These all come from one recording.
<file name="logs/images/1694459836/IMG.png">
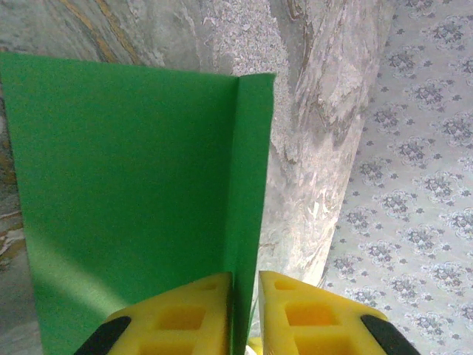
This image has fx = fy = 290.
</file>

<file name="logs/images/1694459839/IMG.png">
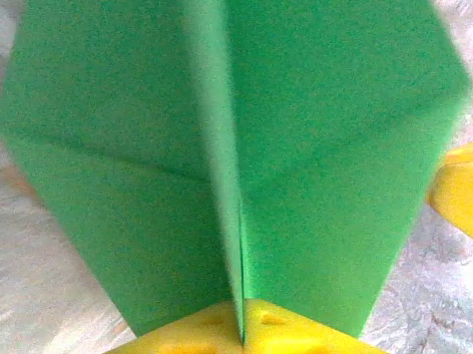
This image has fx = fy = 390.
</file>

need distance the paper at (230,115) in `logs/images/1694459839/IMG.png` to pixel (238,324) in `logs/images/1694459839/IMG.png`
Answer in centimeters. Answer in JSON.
{"value_cm": 4.5}
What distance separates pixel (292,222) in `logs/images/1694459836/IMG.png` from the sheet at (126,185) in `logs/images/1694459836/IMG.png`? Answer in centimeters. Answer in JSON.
{"value_cm": 22.6}
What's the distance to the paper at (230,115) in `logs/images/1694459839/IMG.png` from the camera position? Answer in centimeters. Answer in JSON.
{"value_cm": 9.0}
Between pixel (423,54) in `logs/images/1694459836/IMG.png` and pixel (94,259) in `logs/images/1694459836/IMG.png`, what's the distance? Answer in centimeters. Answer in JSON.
{"value_cm": 68.7}
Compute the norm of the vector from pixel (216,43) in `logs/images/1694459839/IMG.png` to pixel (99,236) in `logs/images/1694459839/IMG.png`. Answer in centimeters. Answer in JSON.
{"value_cm": 5.0}
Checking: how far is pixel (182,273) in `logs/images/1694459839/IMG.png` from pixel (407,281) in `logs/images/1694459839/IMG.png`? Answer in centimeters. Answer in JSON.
{"value_cm": 14.7}
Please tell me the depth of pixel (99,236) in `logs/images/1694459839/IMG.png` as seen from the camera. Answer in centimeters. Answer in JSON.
{"value_cm": 8.8}
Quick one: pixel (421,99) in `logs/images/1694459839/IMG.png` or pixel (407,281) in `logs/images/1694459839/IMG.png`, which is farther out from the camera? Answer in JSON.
{"value": "pixel (407,281) in `logs/images/1694459839/IMG.png`"}
